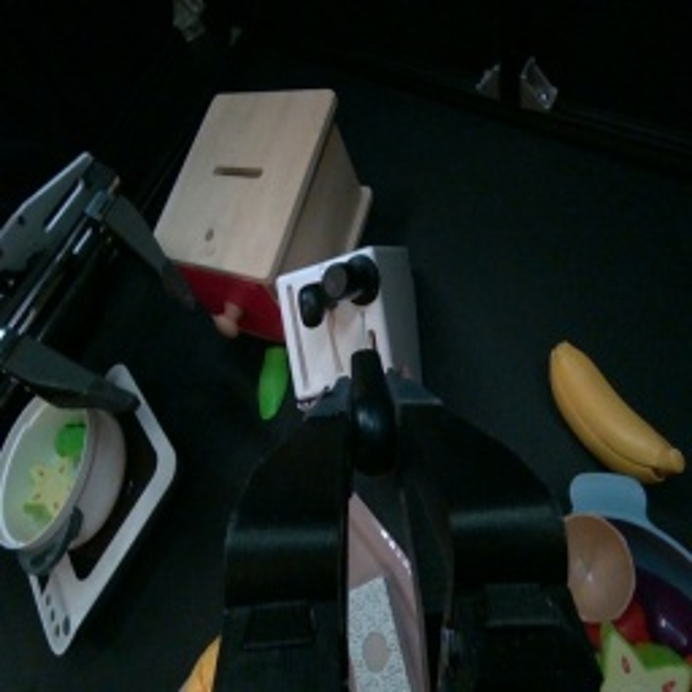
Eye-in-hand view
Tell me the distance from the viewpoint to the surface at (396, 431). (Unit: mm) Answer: About 112mm.
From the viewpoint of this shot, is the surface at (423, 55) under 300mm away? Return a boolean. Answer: False
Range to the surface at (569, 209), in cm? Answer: About 37.8cm.
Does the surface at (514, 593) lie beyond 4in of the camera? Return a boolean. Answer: False
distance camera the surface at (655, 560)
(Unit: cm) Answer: About 25.6cm.
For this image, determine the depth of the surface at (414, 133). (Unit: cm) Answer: About 48.3cm.
